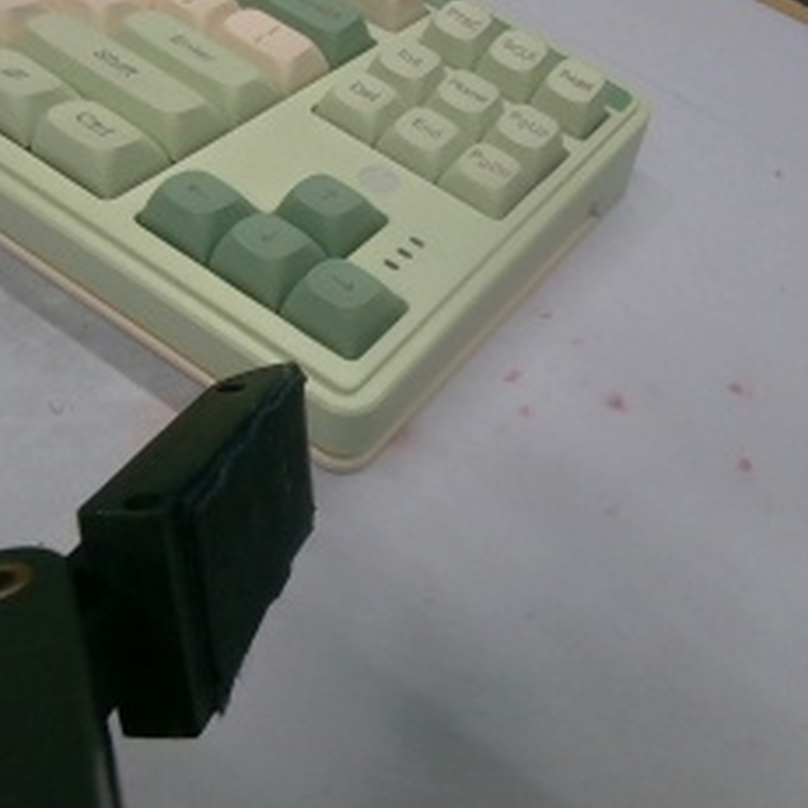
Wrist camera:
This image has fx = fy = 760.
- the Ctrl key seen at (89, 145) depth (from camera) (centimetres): 15.8
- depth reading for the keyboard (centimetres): 18.2
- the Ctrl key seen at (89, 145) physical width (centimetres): 1.5
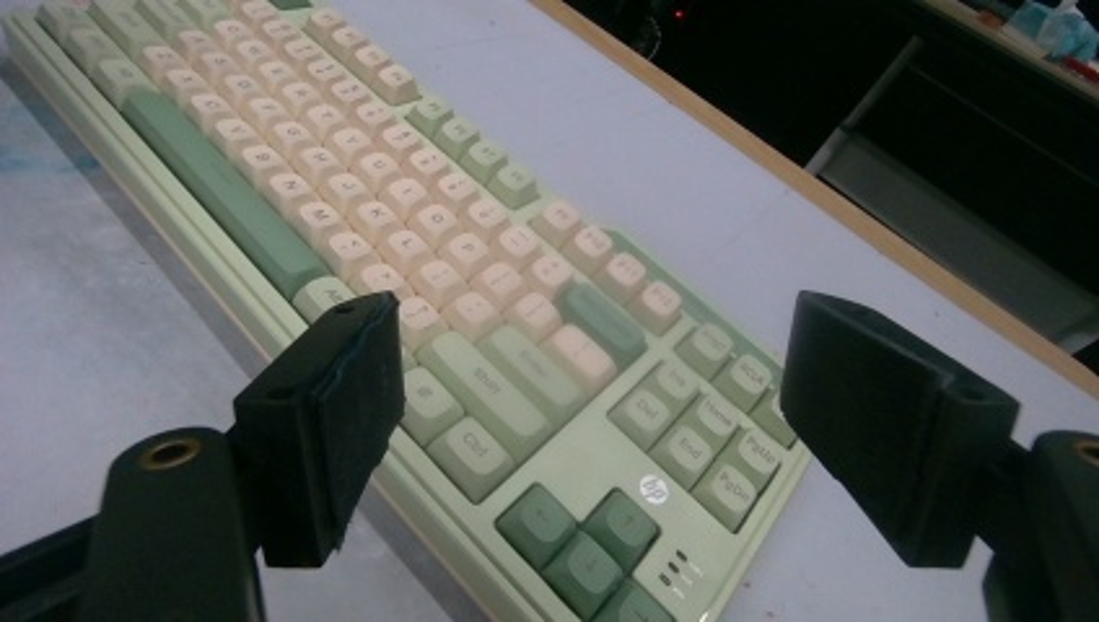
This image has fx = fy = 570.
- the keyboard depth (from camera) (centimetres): 18.4
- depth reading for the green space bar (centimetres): 19.6
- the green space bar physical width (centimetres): 1.7
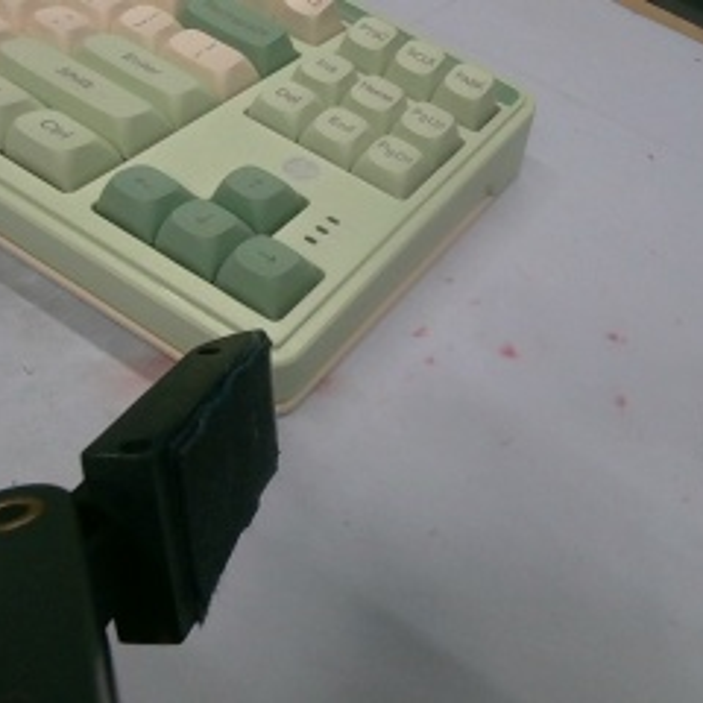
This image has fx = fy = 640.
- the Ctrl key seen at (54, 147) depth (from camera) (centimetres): 15.7
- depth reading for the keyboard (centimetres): 18.0
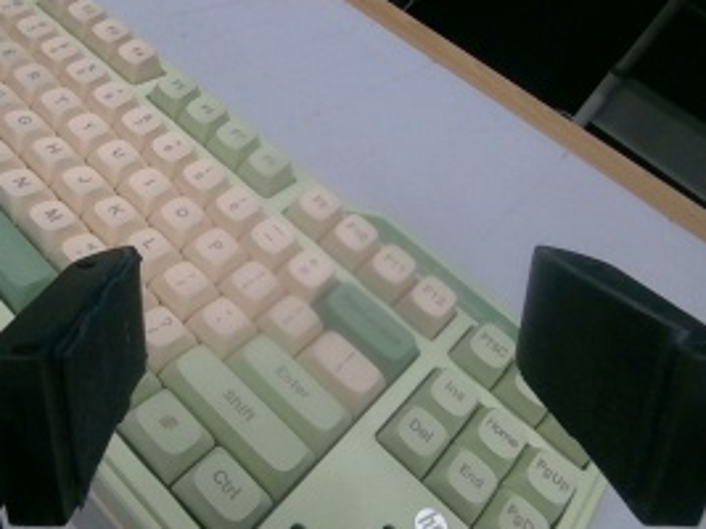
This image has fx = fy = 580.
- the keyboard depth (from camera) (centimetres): 17.5
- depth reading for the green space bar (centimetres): 18.0
